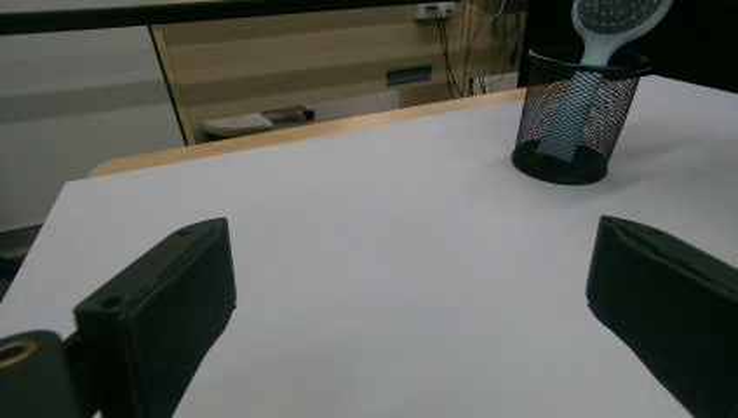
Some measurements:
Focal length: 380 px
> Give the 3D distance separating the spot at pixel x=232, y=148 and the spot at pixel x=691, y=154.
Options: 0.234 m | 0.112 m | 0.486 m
0.486 m
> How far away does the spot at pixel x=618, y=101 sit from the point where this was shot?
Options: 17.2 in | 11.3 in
11.3 in
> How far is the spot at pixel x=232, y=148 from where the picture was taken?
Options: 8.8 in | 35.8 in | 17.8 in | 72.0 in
17.8 in
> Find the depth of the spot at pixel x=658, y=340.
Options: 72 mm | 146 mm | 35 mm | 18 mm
72 mm
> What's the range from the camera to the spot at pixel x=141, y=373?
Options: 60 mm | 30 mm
60 mm
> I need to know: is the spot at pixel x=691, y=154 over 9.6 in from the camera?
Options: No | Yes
Yes
